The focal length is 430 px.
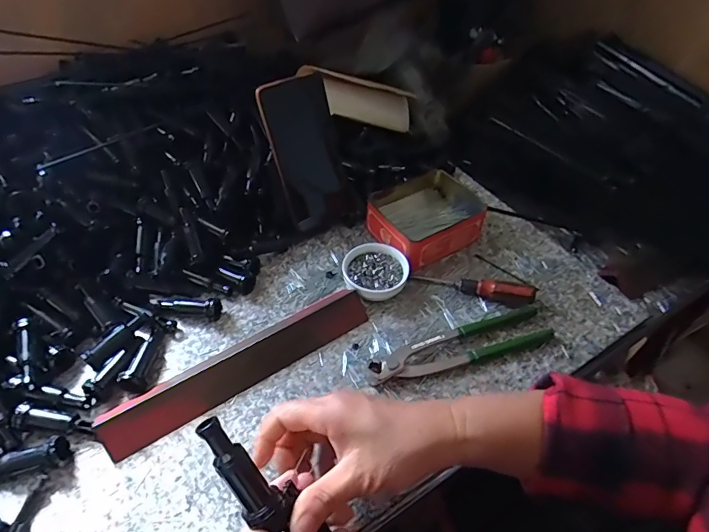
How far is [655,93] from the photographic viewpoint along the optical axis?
2.002 feet

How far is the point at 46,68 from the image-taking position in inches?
21.65

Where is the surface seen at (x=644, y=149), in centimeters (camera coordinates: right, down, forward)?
(38.5, -15.4, 57.4)

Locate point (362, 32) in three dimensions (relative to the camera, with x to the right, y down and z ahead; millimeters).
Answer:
(12, -351, 669)

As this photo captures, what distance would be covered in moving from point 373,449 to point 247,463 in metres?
0.08

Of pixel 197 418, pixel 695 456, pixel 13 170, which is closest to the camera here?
pixel 695 456

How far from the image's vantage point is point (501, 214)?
594 millimetres

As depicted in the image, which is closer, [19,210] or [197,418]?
[197,418]

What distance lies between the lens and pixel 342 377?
0.42 metres

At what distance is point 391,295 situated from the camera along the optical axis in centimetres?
47.3

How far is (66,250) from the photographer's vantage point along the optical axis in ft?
1.50

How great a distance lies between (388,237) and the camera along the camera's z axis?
0.52 meters

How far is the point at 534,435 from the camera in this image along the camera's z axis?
28.5 centimetres

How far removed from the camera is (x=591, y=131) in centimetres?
61.7

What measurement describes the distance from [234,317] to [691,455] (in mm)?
402

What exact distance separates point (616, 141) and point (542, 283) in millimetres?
243

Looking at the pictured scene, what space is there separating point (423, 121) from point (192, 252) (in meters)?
0.43

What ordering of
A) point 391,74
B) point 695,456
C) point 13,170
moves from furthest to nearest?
1. point 391,74
2. point 13,170
3. point 695,456

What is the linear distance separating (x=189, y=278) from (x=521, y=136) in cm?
50.8

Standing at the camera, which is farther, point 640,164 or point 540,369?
point 640,164

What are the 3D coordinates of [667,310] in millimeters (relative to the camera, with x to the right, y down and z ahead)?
(375, 54, 509)

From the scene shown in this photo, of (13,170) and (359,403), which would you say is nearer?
(359,403)

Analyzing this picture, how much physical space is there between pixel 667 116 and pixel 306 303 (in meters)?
0.55
